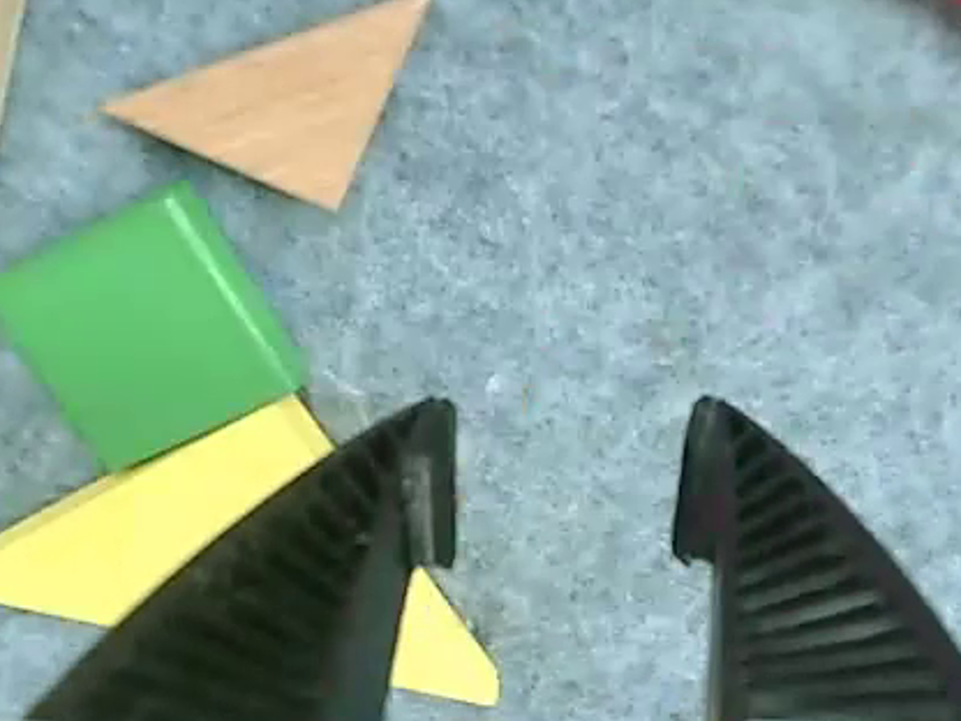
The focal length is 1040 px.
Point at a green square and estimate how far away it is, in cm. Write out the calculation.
Pixel: (142, 322)
Edge pixels: (86, 227), (195, 433)
Size in pixels = sqrt((195 - 86)**2 + (433 - 227)**2) = 233 px
Actual size ~ 3.5 cm
Depth = focal length * actual size / size in pixels = 1040 * 3.5 / 233 = 15.6 cm
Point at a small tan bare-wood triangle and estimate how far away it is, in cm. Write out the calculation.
Pixel: (285, 109)
Edge pixels: (265, 45), (321, 204)
Size in pixels = sqrt((321 - 265)**2 + (204 - 45)**2) = 169 px
Actual size ~ 2.3 cm
Depth = focal length * actual size / size in pixels = 1040 * 2.3 / 169 = 14.2 cm
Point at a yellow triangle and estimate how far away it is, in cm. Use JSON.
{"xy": [95, 553], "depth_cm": 16.8}
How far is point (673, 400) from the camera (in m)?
0.17
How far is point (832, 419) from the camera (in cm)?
17.1
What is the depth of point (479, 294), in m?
0.16
